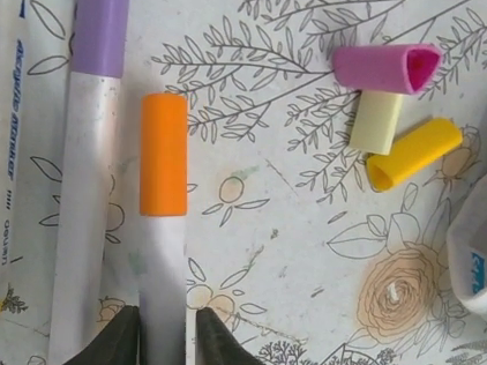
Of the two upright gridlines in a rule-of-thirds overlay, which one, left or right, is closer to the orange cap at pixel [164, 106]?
left
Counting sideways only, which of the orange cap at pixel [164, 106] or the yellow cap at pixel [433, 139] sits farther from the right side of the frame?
the orange cap
